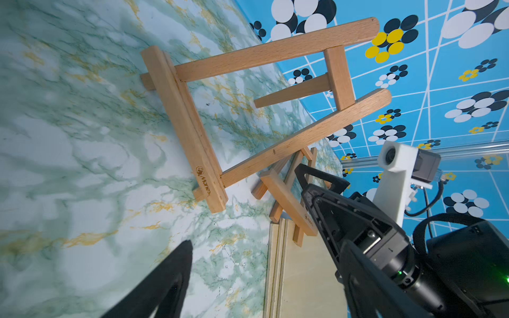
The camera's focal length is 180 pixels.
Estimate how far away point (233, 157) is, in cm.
34.0
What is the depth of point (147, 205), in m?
0.21
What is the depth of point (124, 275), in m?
0.19
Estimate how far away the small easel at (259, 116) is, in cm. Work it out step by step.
True size: about 24.8 cm
Endpoints: (175, 130), (390, 95)
Size in pixels = sqrt((390 - 175)^2 + (130 - 95)^2) = 218 px
Distance from the camera = focal length * true size / size in pixels = 180 * 24.8 / 218 = 20.5 cm
